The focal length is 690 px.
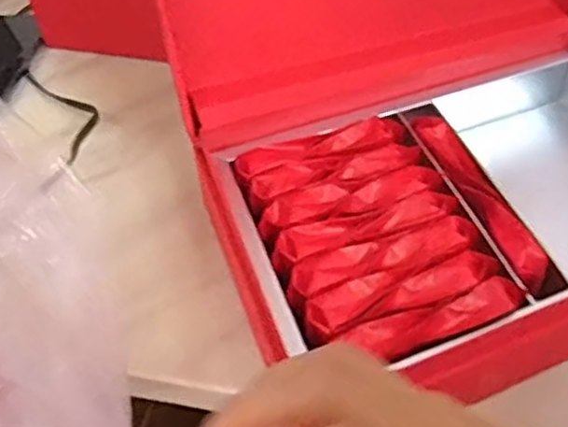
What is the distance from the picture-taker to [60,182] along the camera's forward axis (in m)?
0.460

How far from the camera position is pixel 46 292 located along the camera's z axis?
0.444 metres

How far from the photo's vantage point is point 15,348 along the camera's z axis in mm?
423

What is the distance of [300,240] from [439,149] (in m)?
0.137

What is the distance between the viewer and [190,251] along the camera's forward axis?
1.845 ft

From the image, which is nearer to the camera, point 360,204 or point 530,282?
point 530,282

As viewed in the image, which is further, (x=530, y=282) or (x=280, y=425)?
(x=530, y=282)

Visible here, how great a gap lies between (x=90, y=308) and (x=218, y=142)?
0.154 m

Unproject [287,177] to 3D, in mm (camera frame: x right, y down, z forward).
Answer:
(4, -27, 510)

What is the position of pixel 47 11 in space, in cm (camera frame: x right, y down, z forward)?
(-22.6, -19.6, 68.3)

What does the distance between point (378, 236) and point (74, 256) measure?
0.194 metres

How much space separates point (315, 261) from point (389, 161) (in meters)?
0.107

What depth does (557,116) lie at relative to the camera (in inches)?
24.57

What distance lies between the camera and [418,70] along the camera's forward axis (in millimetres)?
571

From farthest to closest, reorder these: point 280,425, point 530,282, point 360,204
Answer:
point 360,204 → point 530,282 → point 280,425

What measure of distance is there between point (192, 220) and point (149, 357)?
122 mm

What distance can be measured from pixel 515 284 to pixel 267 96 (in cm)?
23.9

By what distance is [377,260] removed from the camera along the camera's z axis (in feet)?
1.535

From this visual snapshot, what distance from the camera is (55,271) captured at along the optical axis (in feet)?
1.466

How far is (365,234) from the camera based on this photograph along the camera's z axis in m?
0.479

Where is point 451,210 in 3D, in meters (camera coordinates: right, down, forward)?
(0.120, -0.002, 0.485)

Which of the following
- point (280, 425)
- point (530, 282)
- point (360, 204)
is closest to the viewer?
point (280, 425)
